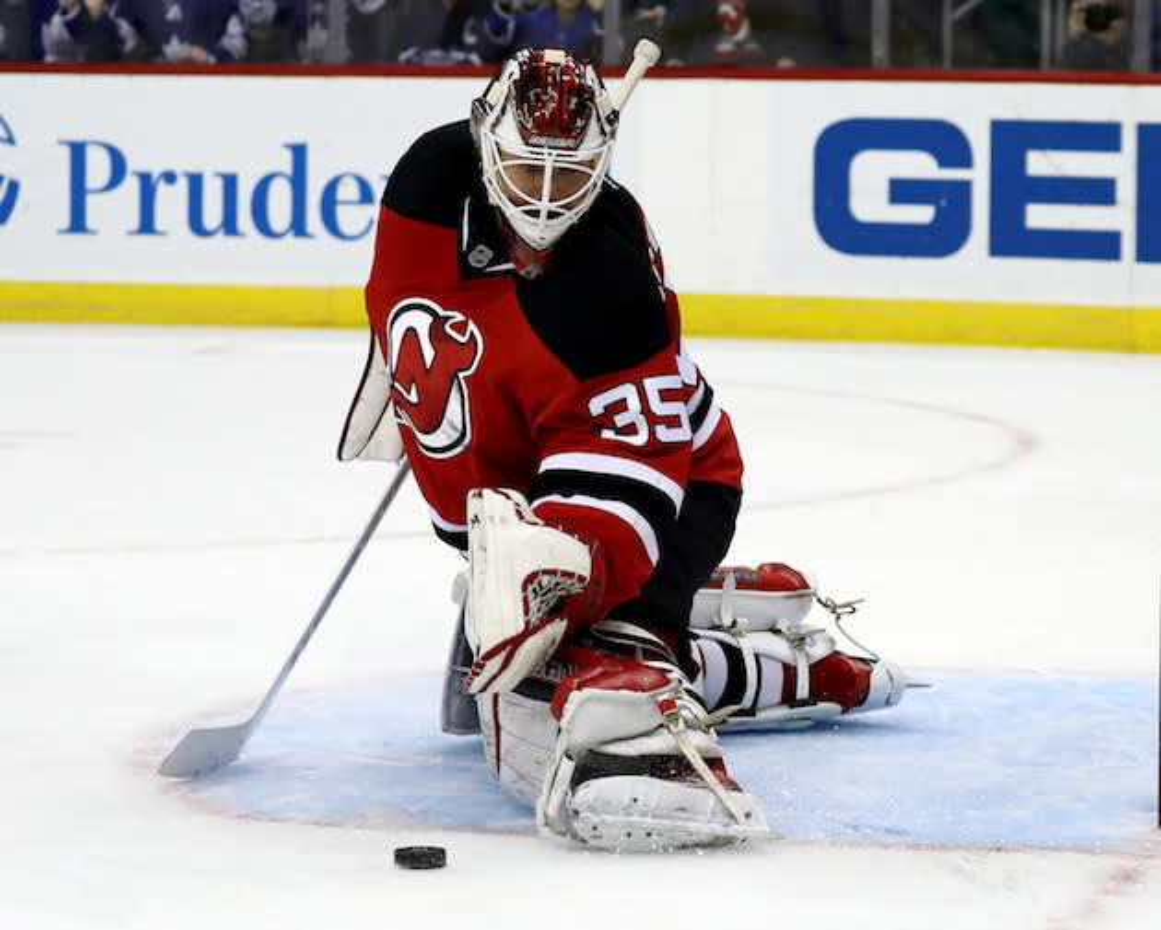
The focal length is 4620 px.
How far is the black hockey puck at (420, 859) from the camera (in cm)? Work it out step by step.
Opposite edges: (393, 857), (447, 857)
Physical size ≈ 4.7 cm
Apparent size = 447 − 393 = 54 px
Depth = focal length × physical size ÷ apparent size = 4620 × 4.7 ÷ 54 = 402.1 cm
